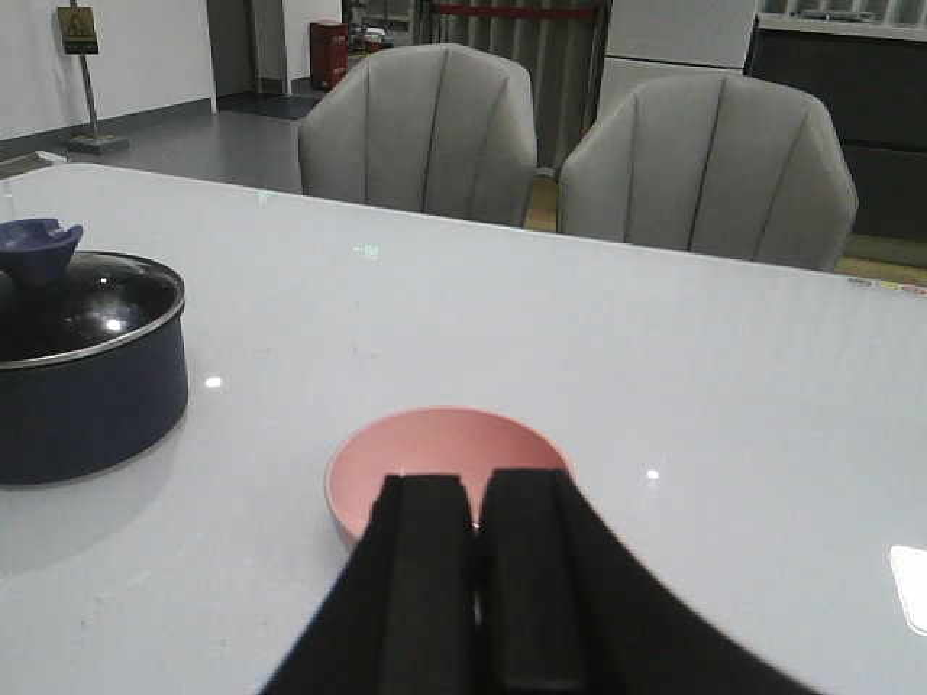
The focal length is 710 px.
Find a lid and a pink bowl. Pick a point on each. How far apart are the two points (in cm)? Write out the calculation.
Lid: at (105, 300), depth ~ 48.0 cm
Pink bowl: at (468, 442), depth ~ 44.7 cm
Difference across the image ~ 25.9 cm
Depth difference = 48.0 - 44.7 = 3.3 cm
Total distance = sqrt(difference across the image**2 + depth difference**2) = sqrt(25.9**2 + 3.3**2) = 26.1 cm
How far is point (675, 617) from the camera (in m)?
0.076
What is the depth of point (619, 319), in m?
0.717
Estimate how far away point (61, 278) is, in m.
0.473
